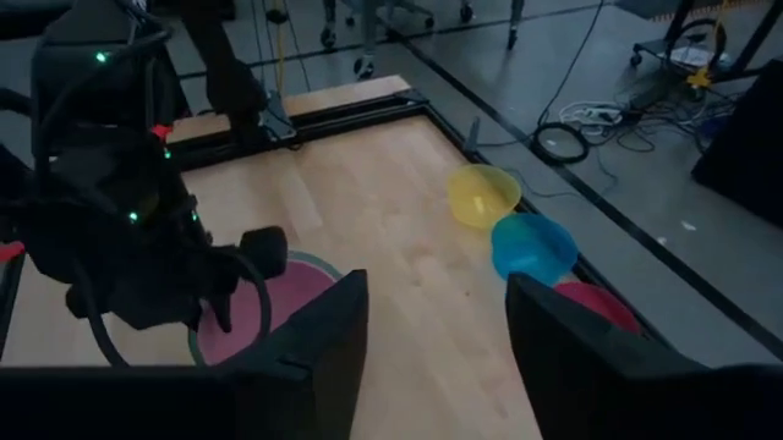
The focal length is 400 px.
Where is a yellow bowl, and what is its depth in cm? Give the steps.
Pixel: (485, 190)
Edges: (448, 197), (520, 197)
Size in the image = 520 − 448 = 72 px
Real size ≈ 11.7 cm
Depth = focal length × real size / size in the image = 400 × 11.7 / 72 = 65.0 cm
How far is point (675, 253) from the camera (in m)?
1.600
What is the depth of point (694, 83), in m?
2.231
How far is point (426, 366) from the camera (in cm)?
47.9
